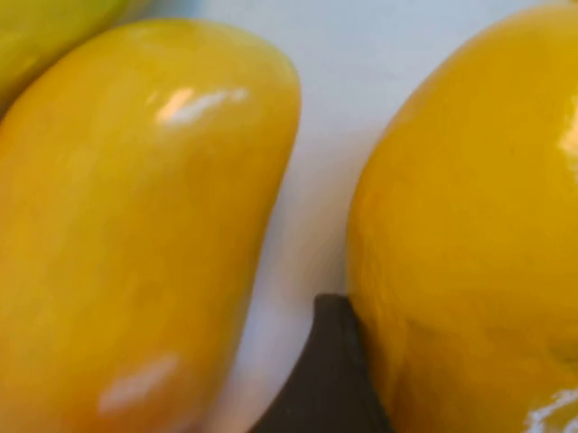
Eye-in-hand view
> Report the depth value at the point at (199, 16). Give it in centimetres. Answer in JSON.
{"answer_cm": 13.4}
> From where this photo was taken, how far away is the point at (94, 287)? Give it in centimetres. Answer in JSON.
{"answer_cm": 9.6}
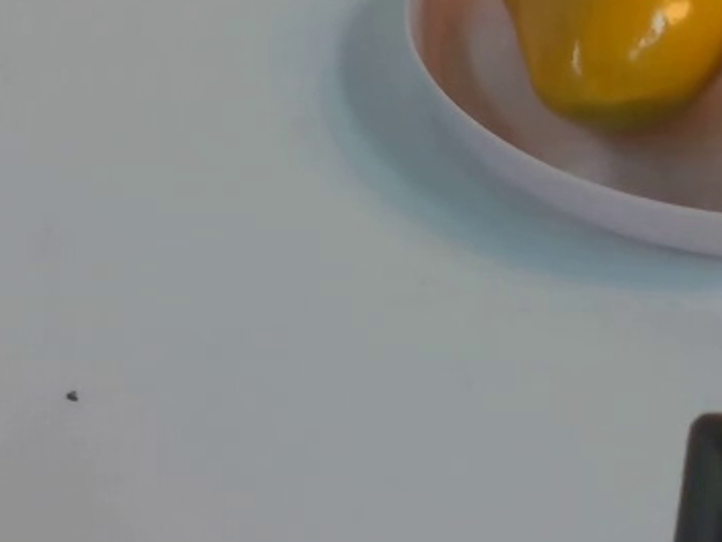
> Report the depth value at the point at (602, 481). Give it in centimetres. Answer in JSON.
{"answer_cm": 26.3}
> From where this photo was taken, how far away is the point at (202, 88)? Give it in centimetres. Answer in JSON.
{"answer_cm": 36.7}
